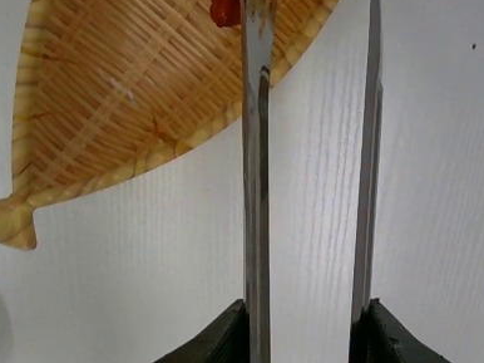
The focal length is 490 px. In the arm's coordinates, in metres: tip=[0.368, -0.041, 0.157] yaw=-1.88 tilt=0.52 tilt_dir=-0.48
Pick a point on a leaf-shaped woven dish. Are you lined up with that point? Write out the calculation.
Leaf-shaped woven dish: pixel (117, 70)
Where the gripper would land: (283, 188)
Offset right in the image: about -0.081 m
Offset up in the image: about 0.063 m
Image right, in the arm's axes = (cos(yaw), sin(yaw)) = (cos(-1.88), sin(-1.88)) = (-0.304, -0.953)
Image up, in the arm's axes = (-sin(yaw), cos(yaw)) = (0.953, -0.304)
Move = offset right * image right + offset up * image up = -0.081 * (-0.304, -0.953) + 0.063 * (0.953, -0.304) = (0.085, 0.058) m
Goal = tip + move = (0.368, -0.041) + (0.085, 0.058) = (0.453, 0.017) m
Length of the move = sqrt(0.085^2 + 0.058^2) = 0.103 m
Lined up (within 0.02 m)? 0.103 >= 0.02, so no
